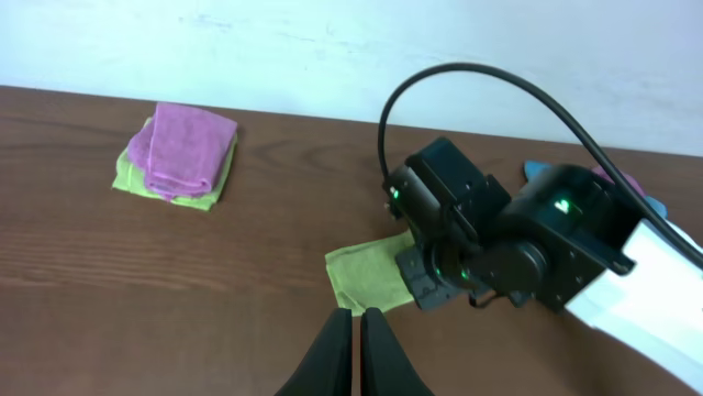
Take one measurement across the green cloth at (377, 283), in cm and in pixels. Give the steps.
Real span ≈ 10.4 cm
Opposite edges: (367, 244), (384, 311)
Span in the image = √((384 − 367)² + (311 − 244)²) = 69 px
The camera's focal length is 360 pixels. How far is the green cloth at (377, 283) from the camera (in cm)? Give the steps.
Distance from the camera = focal length × real span ÷ span in the image = 360 × 10.4 ÷ 69 = 54.3 cm
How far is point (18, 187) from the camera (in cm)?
52.2
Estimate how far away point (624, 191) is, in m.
0.21
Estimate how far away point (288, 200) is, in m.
0.59
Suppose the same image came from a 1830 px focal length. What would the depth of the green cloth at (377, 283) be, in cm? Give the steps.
Distance from the camera = focal length × real span ÷ span in the image = 1830 × 10.4 ÷ 69 = 275.8 cm
